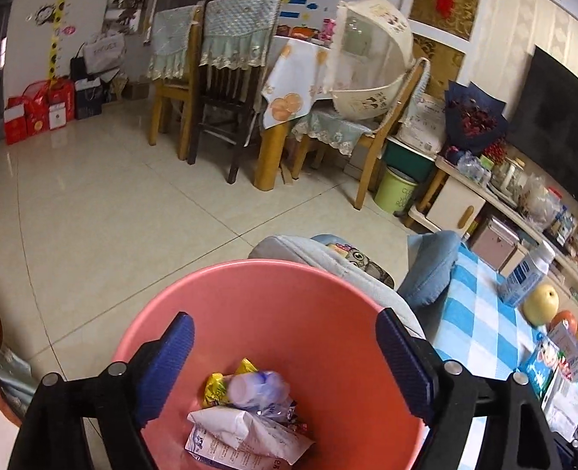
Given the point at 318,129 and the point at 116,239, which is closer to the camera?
the point at 116,239

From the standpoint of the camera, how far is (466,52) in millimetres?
1026

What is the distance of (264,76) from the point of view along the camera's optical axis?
0.962m

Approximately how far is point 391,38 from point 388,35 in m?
0.024

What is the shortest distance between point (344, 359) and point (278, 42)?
3.770 feet

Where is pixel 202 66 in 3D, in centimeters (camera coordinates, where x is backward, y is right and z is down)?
(-108.8, -43.1, -85.3)

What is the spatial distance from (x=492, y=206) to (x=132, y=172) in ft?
6.410

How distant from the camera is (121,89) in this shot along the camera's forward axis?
2.246 meters

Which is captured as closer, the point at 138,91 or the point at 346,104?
the point at 346,104

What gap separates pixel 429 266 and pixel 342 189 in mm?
1274

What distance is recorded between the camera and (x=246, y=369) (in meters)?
0.286

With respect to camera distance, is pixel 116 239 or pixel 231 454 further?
pixel 116 239

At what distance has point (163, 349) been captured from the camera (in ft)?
0.265

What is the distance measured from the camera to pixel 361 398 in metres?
0.204

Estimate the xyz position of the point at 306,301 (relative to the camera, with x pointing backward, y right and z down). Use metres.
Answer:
(-0.227, 0.016, 0.058)

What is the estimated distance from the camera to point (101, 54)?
1.652m

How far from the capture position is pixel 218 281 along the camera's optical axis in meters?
0.200

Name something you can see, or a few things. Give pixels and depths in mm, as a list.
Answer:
- silver-white packet (245,440): 218 mm
- yellow wrapper (213,387): 281 mm
- pink bucket (332,307): 221 mm
